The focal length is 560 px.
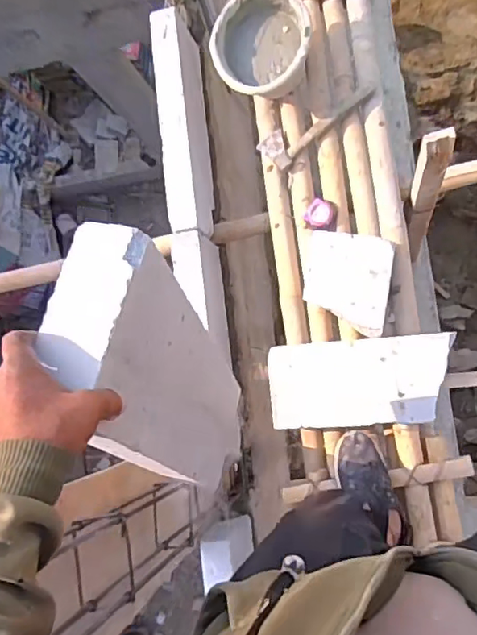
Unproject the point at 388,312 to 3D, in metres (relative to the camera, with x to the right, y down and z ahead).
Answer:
(0.375, -0.013, 1.384)

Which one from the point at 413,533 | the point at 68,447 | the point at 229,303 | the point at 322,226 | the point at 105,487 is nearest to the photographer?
the point at 68,447

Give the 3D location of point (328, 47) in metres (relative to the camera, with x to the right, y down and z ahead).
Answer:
(0.241, -0.722, 1.506)

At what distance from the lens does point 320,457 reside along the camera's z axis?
1413 millimetres

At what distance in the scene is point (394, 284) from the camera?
4.571 ft

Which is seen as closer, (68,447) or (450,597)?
(450,597)

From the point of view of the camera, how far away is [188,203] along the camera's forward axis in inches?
56.76

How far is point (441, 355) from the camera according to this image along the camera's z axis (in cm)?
126.1

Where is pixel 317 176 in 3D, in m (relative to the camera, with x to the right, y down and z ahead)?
(0.210, -0.371, 1.481)

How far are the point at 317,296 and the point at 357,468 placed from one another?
43.1 centimetres

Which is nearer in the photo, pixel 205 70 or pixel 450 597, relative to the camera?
pixel 450 597

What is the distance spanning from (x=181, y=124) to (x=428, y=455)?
3.407 feet

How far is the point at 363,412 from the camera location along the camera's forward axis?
132.9 centimetres

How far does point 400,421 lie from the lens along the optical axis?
1.29 metres

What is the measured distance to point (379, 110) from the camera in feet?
4.73

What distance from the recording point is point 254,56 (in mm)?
1472

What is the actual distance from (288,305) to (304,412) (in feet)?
0.96

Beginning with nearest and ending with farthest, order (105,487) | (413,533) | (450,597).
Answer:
(450,597)
(105,487)
(413,533)

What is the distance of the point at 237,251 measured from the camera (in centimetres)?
176.7

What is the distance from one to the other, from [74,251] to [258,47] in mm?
1117

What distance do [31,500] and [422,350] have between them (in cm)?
104.9

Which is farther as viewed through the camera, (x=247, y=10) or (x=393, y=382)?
(x=247, y=10)

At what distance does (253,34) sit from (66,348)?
1251 millimetres
